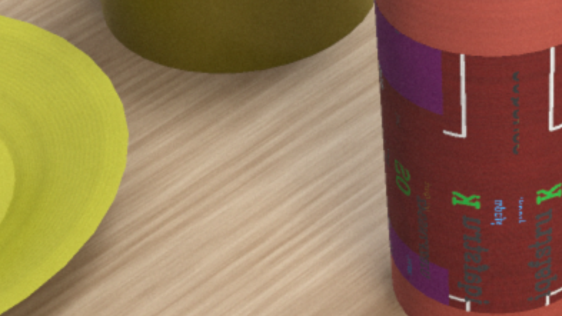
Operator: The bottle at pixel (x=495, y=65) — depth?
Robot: Roughly 40.6 centimeters from the viewpoint.
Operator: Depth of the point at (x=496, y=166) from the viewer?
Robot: Estimated at 42.7 centimeters.
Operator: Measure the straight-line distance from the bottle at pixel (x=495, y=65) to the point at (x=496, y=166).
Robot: Around 3.3 centimeters, point to point.
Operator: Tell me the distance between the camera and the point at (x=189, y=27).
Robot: Somewhere near 57.0 centimeters.
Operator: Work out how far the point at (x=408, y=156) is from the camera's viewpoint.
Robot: Close to 44.0 centimeters.
